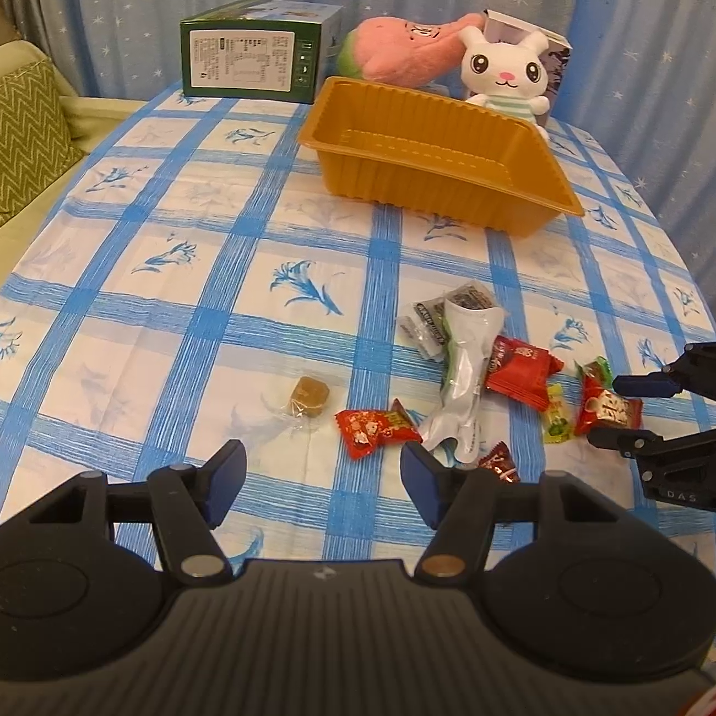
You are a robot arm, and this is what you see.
Suppose the white plush rabbit were placed in the silver pouch's spot. Would it appear larger in the camera image than it does now?
Answer: yes
If a horizontal line swept down the image from its top edge, which would it touch first, the silver pouch or the white plush rabbit?
Answer: the white plush rabbit
If a sonar at the camera pinged, whose echo would come back last, the white plush rabbit or the small red candy near (369, 433)?
Answer: the white plush rabbit
If a detector's box for the brown caramel landed squarely on the silver pouch, is the box displaced to the right or left of where it belongs?
Answer: right
An arm moving in from the image's left side grabs the first object it reaches horizontally. Which is it, the silver pouch or the brown caramel?
Answer: the brown caramel
Cutting the photo along a vertical line between the white plush rabbit and the small red candy near (369, 433), which half, right or left, would the small red candy near (369, 433) end up in?
Answer: left
